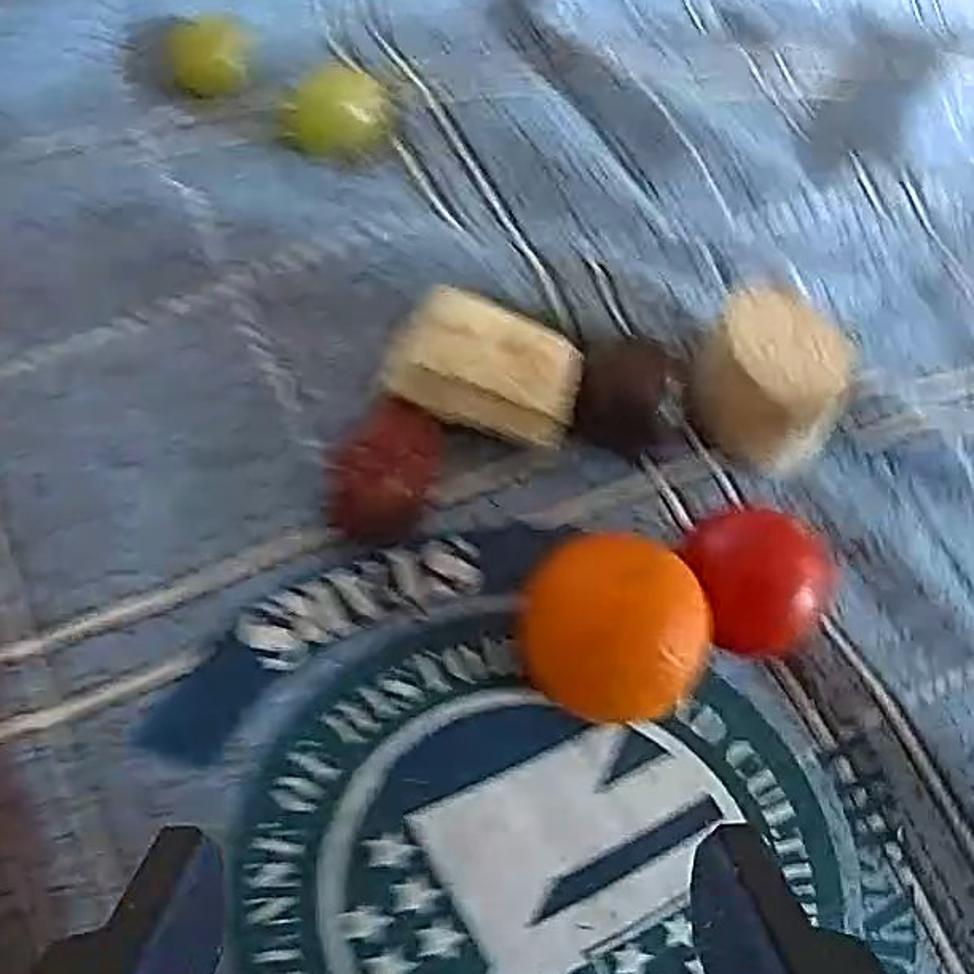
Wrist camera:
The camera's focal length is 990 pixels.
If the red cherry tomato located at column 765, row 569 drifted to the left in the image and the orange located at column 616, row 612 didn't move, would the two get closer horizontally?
yes
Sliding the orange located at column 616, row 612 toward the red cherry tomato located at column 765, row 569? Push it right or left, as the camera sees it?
right
